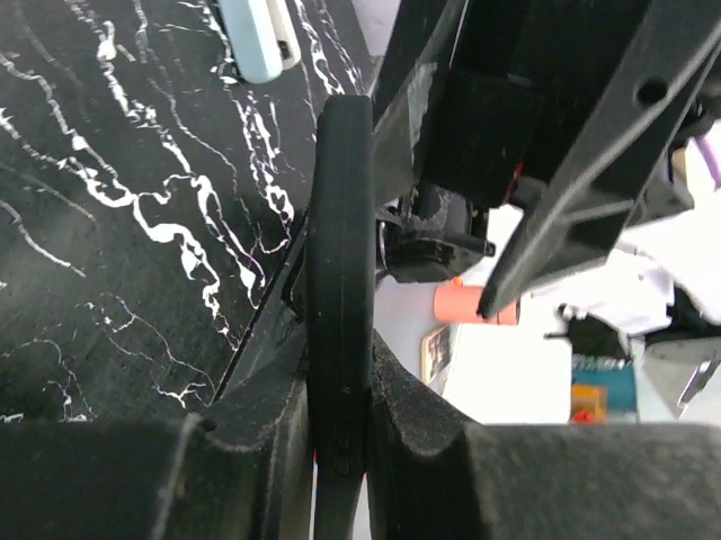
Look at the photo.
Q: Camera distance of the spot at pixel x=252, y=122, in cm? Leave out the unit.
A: 37.3
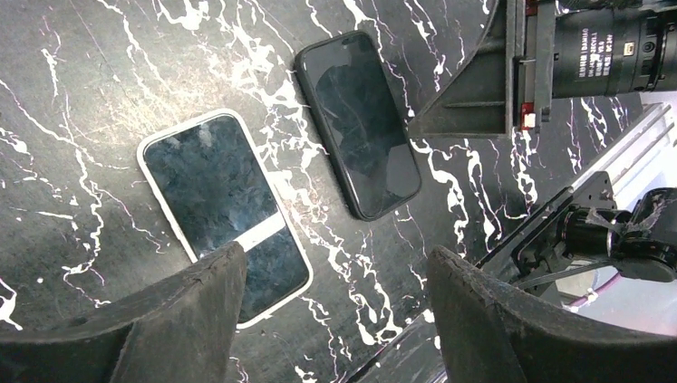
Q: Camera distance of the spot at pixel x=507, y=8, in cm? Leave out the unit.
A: 24.2
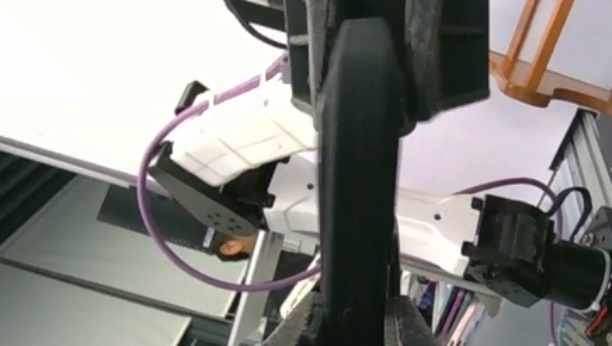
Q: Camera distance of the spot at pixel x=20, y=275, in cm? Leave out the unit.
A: 344.9
